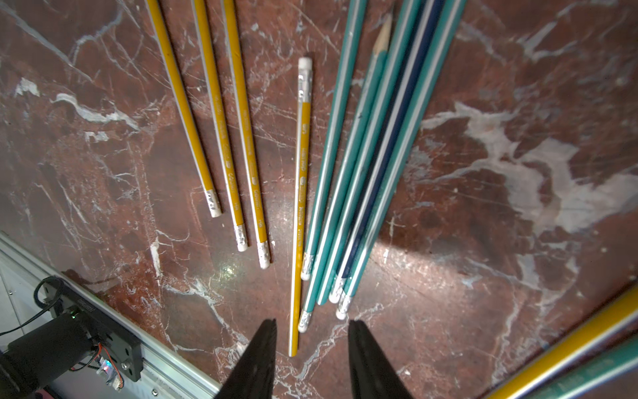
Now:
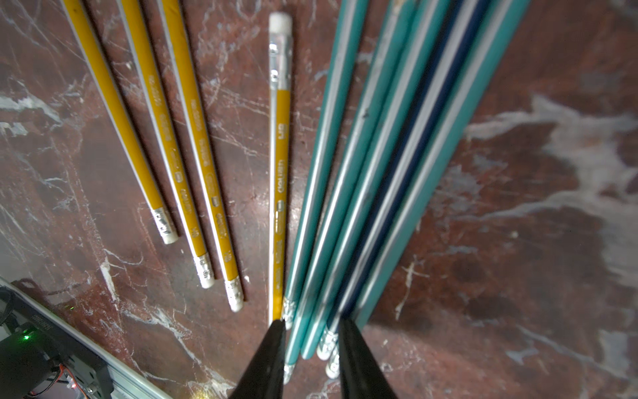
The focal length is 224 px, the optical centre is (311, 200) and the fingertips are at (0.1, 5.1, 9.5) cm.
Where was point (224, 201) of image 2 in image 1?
[260, 182]
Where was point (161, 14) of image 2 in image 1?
[228, 56]
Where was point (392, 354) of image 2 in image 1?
[383, 294]
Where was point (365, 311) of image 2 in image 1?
[363, 257]
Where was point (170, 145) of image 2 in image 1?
[224, 142]
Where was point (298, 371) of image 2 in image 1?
[312, 320]
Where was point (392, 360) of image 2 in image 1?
[383, 299]
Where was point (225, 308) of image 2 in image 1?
[254, 271]
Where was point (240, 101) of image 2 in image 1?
[276, 110]
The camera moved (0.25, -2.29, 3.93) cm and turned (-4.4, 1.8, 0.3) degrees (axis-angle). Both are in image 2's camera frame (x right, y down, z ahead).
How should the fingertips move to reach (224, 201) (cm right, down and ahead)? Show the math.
In image 1: (260, 182)
Lens distortion: small
With the camera's turn undone = (260, 182) rotated by (4.4, -1.8, -0.3) degrees = (252, 165)
Shift in y = 165 − 201 = -36 px
Pixels from centre = 165 − 200 = -35 px
Depth = (focal length × move down − pixels from centre × move ahead) ÷ shift = (224 × (-2.29) − (-35) × 3.93) ÷ (-36) = (-512.96 − (-137.55)) ÷ (-36) = -375.41 ÷ (-36) = 10.4 cm
Right of the camera = (x − centre x) × depth ÷ focal length = (224 − 311) × 10.4 ÷ 224 = -4.0 cm
Down from the camera = (y − centre y) × depth ÷ focal length = (201 − 200) × 10.4 ÷ 224 = 0.0 cm
From the fingertips = (right, down, depth) − fingertips = (-4.0, 0.0, 10.4) − (0.1, 5.1, 9.5) = (-4.1, -5.1, 0.9) cm
Between the fingers? no
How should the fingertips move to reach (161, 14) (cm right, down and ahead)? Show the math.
In image 1: (228, 56)
Lens distortion: small
With the camera's turn undone = (228, 56) rotated by (4.4, -1.8, -0.3) degrees = (214, 29)
Shift in x = 214 − 161 = 53 px
Pixels from centre = 214 − 311 = -97 px
Depth = (focal length × move right − pixels from centre × move ahead) ÷ shift = (224 × 0.25 − (-97) × 3.93) ÷ 53 = (56 − (-381.21)) ÷ 53 = 437.21 ÷ 53 = 8.2 cm
Right of the camera ≈ -5.5 cm
Down from the camera ≈ -6.4 cm
From the fingertips = (right, down, depth) − fingertips = (-5.5, -6.4, 8.2) − (0.1, 5.1, 9.5) = (-5.6, -11.5, -1.3) cm
Between the fingers? no
